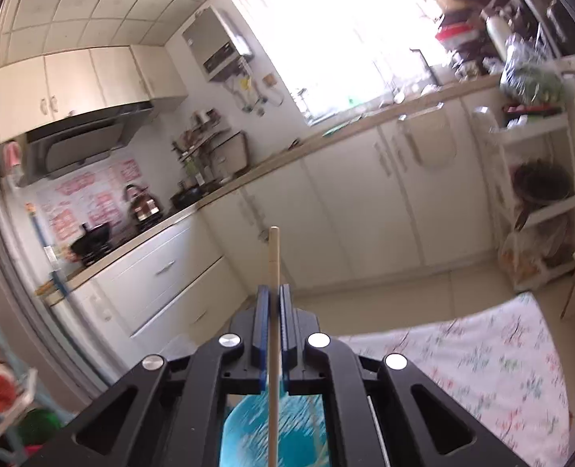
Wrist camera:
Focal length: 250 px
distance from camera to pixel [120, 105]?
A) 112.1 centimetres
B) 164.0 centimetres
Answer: A) 112.1 centimetres
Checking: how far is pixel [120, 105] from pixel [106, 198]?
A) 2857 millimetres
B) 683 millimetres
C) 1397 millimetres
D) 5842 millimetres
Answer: B) 683 millimetres
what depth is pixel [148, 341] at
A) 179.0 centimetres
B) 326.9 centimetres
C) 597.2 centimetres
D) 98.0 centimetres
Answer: D) 98.0 centimetres
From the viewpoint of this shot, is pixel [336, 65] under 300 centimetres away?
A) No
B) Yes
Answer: B) Yes
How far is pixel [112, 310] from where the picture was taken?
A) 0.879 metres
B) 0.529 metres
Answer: A) 0.879 metres
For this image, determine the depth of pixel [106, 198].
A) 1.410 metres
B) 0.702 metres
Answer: A) 1.410 metres
